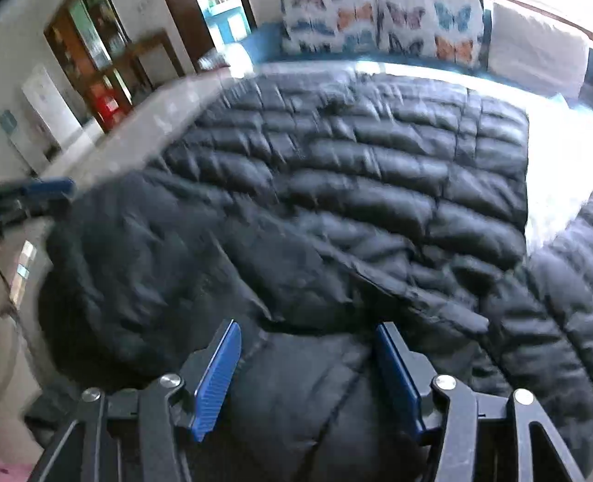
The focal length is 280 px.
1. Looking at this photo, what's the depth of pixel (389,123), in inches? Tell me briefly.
The z-distance from the camera to pixel (389,123) is 10.7 inches.
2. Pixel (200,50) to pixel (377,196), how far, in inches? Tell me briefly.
The real-world distance between pixel (200,50) and pixel (377,196) is approximately 105.8 inches.
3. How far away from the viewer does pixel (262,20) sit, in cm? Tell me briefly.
From the viewpoint of this photo, pixel (262,20) is 164.2 centimeters away.
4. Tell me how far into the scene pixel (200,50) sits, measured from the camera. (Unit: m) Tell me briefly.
From the lens, pixel (200,50) is about 2.073 meters away.
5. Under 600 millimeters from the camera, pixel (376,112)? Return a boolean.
true
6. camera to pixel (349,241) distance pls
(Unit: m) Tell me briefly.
The distance between the lens and pixel (349,241) is 0.204 meters.
